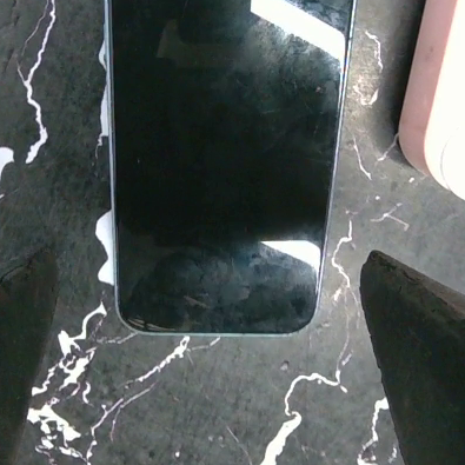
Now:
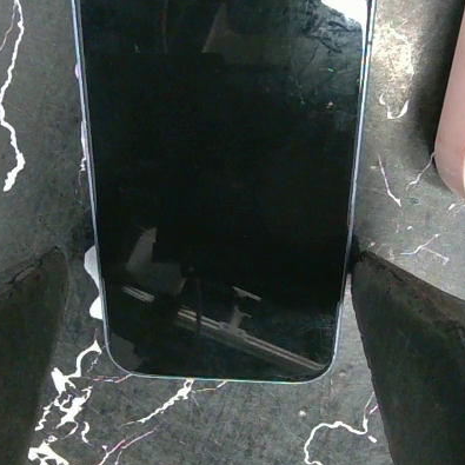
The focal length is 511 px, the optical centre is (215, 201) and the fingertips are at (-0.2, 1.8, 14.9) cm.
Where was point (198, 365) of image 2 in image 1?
[198, 320]
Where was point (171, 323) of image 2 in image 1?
[175, 283]
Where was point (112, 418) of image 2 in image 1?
[112, 378]
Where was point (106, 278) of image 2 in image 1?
[118, 242]
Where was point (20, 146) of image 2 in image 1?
[44, 122]
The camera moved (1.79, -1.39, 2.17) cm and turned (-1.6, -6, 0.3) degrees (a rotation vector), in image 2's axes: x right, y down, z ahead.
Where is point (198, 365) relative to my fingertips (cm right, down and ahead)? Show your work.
Same point in image 1: (198, 320)
Lens distortion: small
With the camera's turn undone = (198, 320) rotated by (1.6, 6, -0.3) degrees = (252, 305)
Parallax in y = 305 - 365 = -60 px
Pixels from centre = 305 - 201 = 104 px
Depth = (focal length * move down - pixels from centre * move ahead) / parallax = (511 * (-1.39) - 104 * 2.17) / (-60) = (-710.29 - 225.68) / (-60) = -935.97 / (-60) = 15.6 cm
Right of the camera = (x - centre x) * depth / focal length = (198 - 215) * 15.6 / 511 = -0.5 cm
Down from the camera = (y - centre y) * depth / focal length = (365 - 201) * 15.6 / 511 = 5.0 cm
Offset = (right, down, depth) - fingertips = (-0.5, 5.0, 15.6) - (-0.2, 1.8, 14.9) = (-0.3, 3.2, 0.7) cm
Between the fingers? no
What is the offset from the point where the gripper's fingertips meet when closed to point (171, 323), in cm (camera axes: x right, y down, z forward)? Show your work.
Same point in image 1: (175, 283)
Lens distortion: small
With the camera's turn undone = (175, 283) rotated by (1.6, 6, -0.3) degrees = (229, 268)
Parallax in x = 229 - 171 = 58 px
Pixels from centre = 229 - 215 = 14 px
Depth = (focal length * move right - pixels from centre * move ahead) / parallax = (511 * 1.79 - 14 * 2.17) / 58 = (914.69 - 30.38) / 58 = 884.31 / 58 = 15.2 cm
Right of the camera = (x - centre x) * depth / focal length = (171 - 215) * 15.2 / 511 = -1.3 cm
Down from the camera = (y - centre y) * depth / focal length = (323 - 201) * 15.2 / 511 = 3.6 cm
Offset = (right, down, depth) - fingertips = (-1.3, 3.6, 15.2) - (-0.2, 1.8, 14.9) = (-1.1, 1.8, 0.3) cm
Between the fingers? maybe
